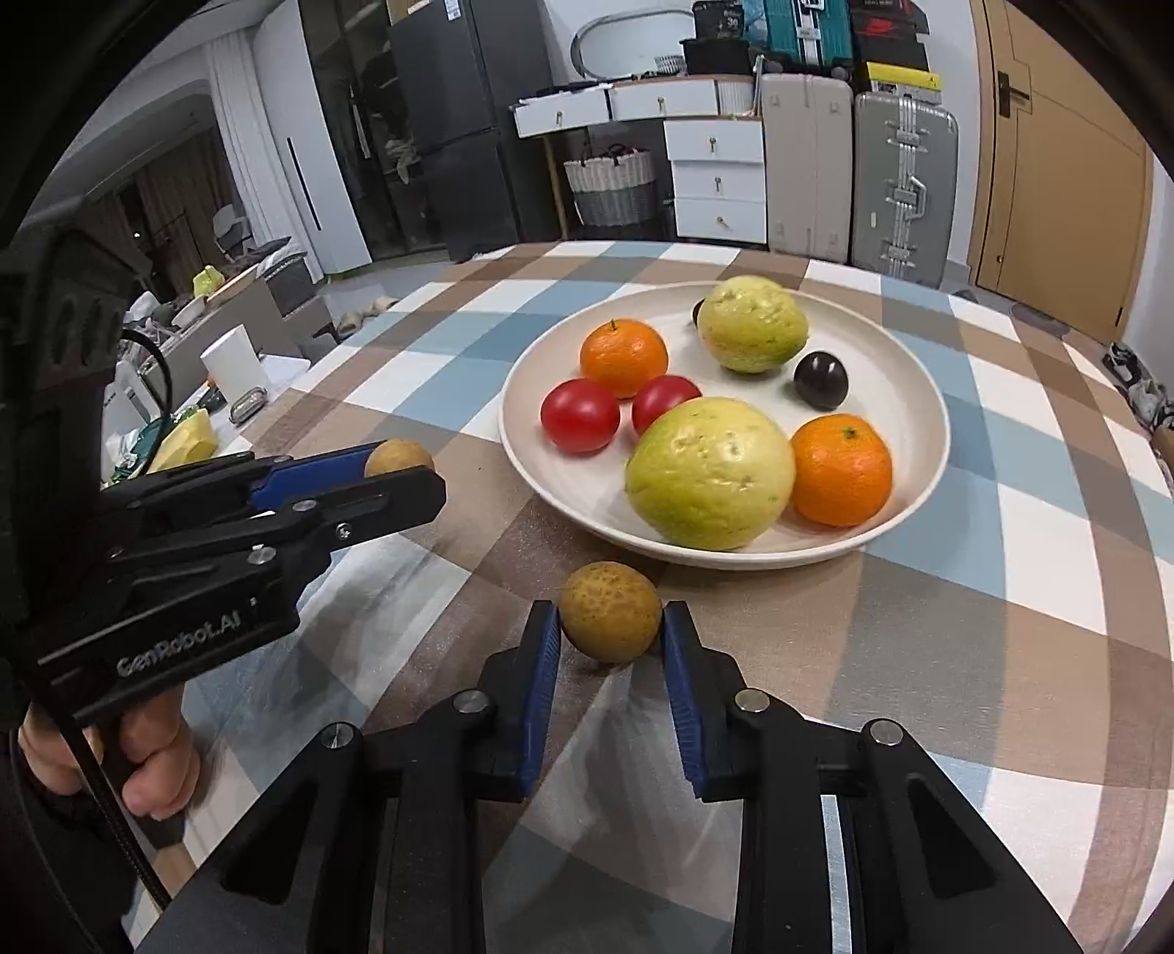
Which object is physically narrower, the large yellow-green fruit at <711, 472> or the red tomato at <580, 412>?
the red tomato
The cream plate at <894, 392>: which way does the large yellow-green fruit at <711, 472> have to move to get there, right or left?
right
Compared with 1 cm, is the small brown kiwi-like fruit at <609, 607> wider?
yes
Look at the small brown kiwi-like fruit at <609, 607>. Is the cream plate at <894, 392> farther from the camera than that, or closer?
farther
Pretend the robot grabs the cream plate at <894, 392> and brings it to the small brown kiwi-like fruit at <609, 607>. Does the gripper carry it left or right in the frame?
left
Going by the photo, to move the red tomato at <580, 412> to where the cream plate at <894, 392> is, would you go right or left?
right
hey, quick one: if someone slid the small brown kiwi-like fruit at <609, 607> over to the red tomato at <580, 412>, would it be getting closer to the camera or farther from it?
farther
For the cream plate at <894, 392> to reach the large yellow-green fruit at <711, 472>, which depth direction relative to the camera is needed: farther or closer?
closer
